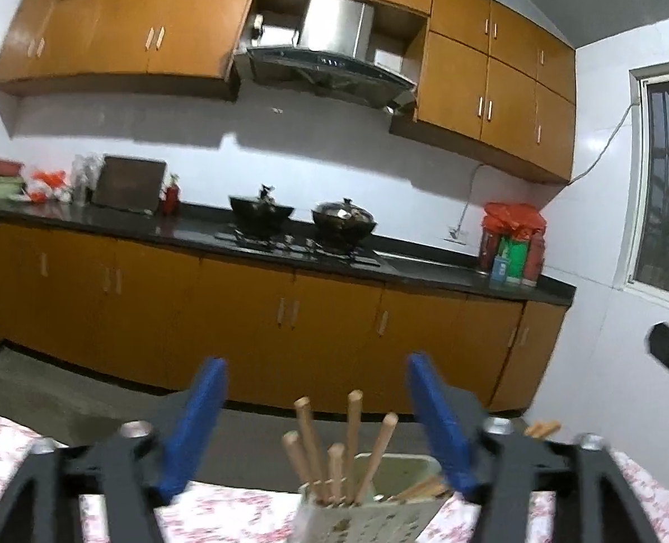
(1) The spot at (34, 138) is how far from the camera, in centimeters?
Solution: 148.5 cm.
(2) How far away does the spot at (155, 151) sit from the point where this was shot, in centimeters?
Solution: 168.4 cm.
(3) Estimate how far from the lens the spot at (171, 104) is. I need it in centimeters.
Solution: 165.0 cm.
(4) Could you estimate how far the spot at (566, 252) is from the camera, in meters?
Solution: 1.768 m.
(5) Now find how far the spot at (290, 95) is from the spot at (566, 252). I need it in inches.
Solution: 73.9 in.
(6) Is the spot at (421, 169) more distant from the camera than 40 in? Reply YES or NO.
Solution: YES.
